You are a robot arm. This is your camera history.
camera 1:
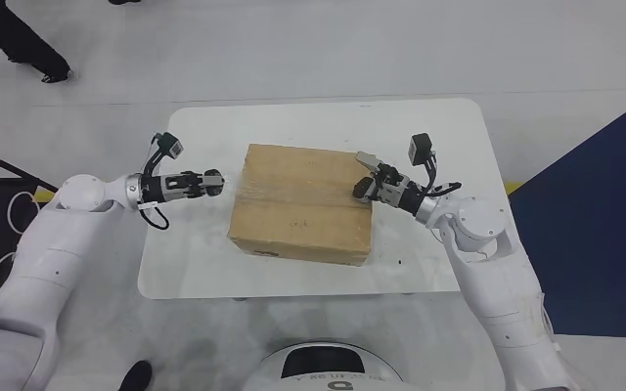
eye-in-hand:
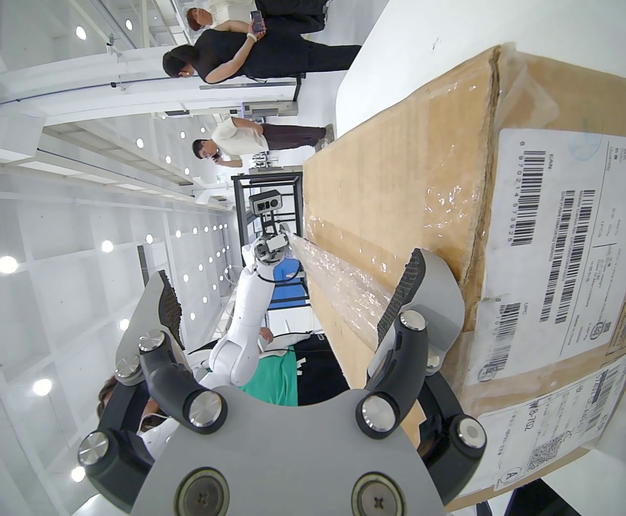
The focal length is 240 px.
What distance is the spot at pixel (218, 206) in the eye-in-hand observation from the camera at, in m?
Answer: 6.36 m
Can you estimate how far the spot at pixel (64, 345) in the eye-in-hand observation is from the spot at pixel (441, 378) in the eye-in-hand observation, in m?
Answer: 4.79 m
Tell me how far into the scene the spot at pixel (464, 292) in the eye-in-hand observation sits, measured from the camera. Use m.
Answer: 0.09 m
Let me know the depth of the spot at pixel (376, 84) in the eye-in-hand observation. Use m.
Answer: 0.43 m
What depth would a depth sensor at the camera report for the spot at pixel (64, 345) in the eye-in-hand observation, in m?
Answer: 3.14 m
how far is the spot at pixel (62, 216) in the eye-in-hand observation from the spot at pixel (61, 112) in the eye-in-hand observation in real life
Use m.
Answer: 1.48 m
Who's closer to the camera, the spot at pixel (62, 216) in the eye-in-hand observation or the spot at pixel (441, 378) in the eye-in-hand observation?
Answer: the spot at pixel (441, 378) in the eye-in-hand observation
